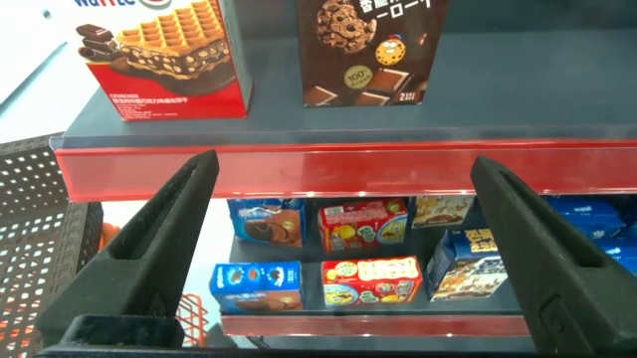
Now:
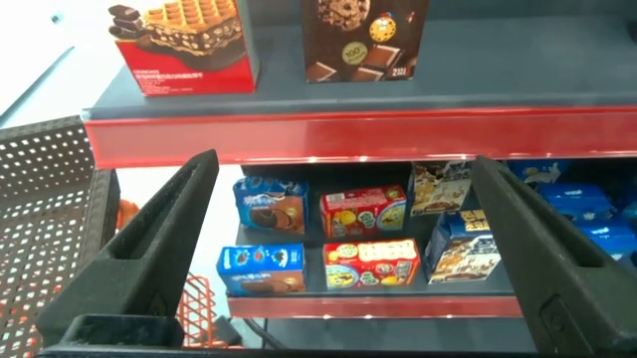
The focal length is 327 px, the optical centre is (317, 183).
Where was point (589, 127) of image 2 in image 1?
[618, 162]
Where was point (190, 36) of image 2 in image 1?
[172, 59]
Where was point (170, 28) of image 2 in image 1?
[149, 50]
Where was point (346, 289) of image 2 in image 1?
[345, 307]
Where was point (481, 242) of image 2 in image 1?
[487, 263]
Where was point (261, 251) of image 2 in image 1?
[256, 269]
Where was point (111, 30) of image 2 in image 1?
[81, 51]
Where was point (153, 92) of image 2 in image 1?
[133, 117]
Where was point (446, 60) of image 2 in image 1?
[458, 81]
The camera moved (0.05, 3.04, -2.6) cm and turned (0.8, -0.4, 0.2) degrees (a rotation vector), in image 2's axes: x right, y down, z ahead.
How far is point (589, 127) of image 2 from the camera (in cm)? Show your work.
Match in image 1: (618, 162)
Lens distortion: small
With the camera's turn undone = (618, 162) rotated by (-0.8, 0.4, -0.2) degrees = (622, 165)
Disparity in y = 165 - 127 = 38 px
Pixels from centre = 165 - 183 = -18 px
Depth = (focal length * move down - pixels from centre * move ahead) / disparity = (327 * 3.04 - (-18) * (-2.6)) / 38 = (994.08 - 46.8) / 38 = 947.28 / 38 = 24.9 cm
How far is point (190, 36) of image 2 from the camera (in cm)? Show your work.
Match in image 1: (172, 59)
Lens distortion: small
With the camera's turn undone = (172, 59) rotated by (-0.8, 0.4, -0.2) degrees = (175, 65)
Disparity in y = 65 - 36 = 29 px
Pixels from centre = 65 - 183 = -118 px
Depth = (focal length * move down - pixels from centre * move ahead) / disparity = (327 * 3.04 - (-118) * (-2.6)) / 29 = (994.08 - 306.8) / 29 = 687.28 / 29 = 23.7 cm
